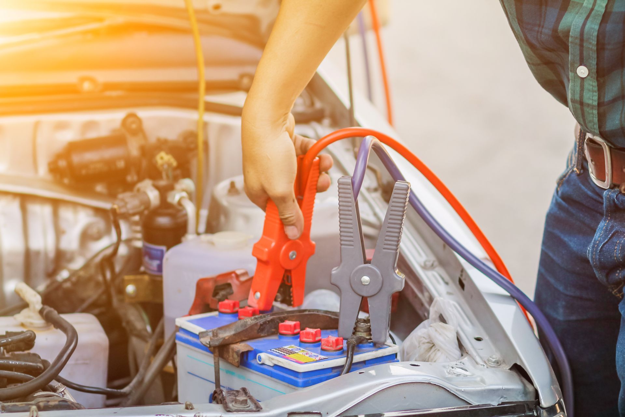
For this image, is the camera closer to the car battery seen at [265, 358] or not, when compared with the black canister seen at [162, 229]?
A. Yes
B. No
A
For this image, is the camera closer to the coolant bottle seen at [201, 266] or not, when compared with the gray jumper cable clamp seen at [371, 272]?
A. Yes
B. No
B
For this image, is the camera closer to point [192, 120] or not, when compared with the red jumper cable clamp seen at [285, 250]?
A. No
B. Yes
A
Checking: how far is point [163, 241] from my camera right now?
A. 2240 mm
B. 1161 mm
B
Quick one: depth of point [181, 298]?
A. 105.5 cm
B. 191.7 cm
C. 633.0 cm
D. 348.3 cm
A
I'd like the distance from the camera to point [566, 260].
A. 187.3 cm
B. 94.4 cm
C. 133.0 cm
B
